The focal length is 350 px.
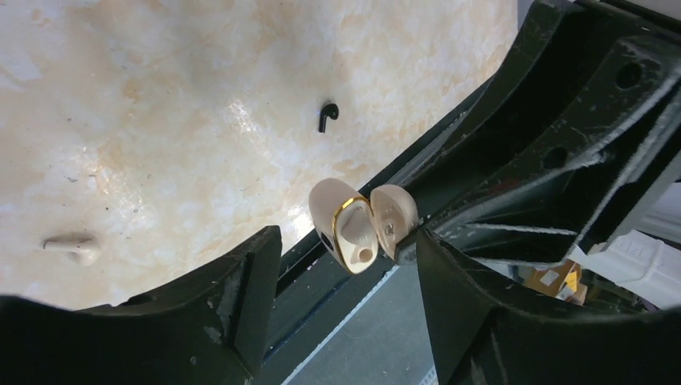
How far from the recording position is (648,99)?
10.3 cm

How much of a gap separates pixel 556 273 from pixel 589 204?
332.6cm

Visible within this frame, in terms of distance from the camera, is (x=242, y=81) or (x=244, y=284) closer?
(x=244, y=284)

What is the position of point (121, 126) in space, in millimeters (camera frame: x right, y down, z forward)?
(-158, -47, 242)

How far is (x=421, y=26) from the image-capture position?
1.312 ft

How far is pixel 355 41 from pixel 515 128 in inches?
9.14

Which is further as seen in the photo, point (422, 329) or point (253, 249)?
point (422, 329)

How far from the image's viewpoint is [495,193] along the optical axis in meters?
0.14

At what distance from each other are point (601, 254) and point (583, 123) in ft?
1.02

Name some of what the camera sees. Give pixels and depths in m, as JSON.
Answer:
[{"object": "charging case", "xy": [357, 228], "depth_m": 0.159}]

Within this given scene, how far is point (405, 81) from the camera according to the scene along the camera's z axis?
0.41m

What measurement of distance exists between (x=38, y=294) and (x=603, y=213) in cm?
34.7

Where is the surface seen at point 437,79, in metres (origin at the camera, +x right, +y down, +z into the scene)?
(0.118, -0.148, 0.449)

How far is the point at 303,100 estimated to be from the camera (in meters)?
0.33

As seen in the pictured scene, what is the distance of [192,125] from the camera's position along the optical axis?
27.2 centimetres

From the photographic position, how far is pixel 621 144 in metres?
0.12

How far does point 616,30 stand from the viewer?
123 millimetres

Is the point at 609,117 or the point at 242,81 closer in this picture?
the point at 609,117
